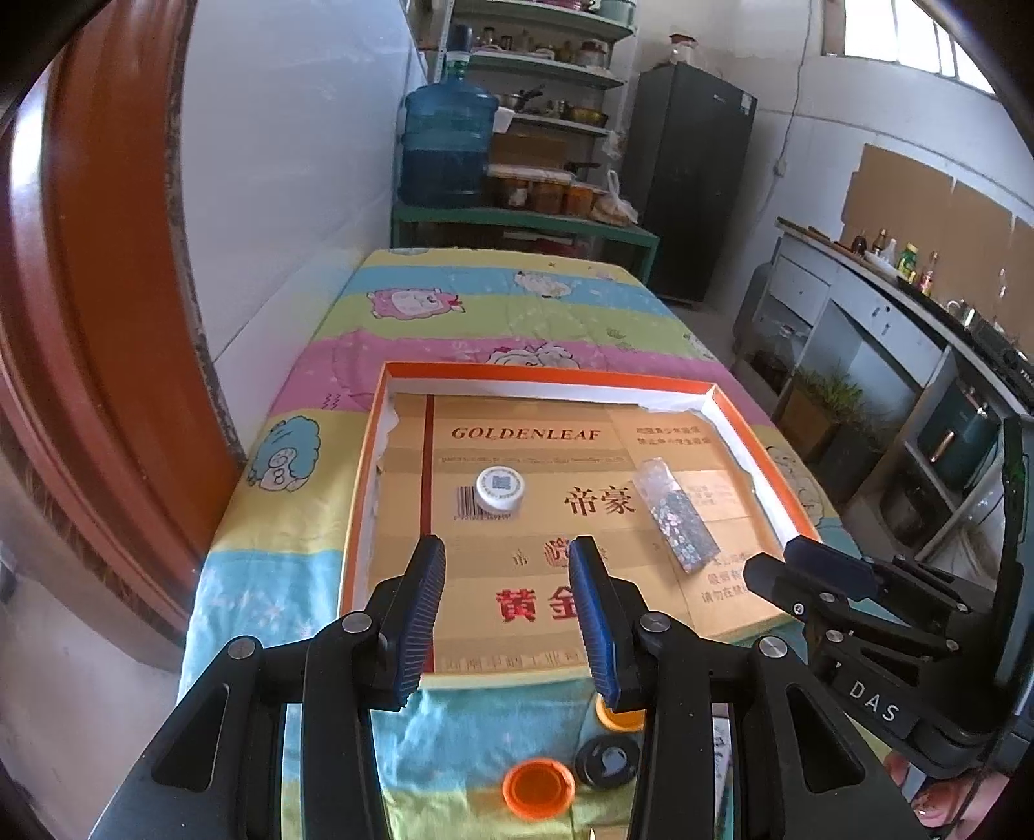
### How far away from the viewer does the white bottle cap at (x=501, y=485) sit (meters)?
0.237 m

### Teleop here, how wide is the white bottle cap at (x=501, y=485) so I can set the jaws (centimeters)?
2.9 cm

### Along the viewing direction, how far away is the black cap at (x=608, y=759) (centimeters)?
13.1 cm

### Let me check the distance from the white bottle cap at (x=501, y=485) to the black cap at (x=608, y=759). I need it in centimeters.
16.3 cm

